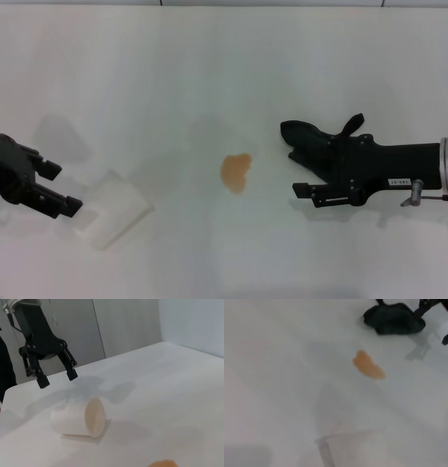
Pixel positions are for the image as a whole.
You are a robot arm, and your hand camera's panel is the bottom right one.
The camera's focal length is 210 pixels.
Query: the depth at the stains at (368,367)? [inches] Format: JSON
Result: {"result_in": 14.6}
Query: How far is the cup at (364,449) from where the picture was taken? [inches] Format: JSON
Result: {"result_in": 11.8}
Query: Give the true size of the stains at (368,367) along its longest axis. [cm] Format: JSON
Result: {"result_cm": 5.8}
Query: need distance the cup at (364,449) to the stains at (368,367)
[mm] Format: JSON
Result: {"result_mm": 142}
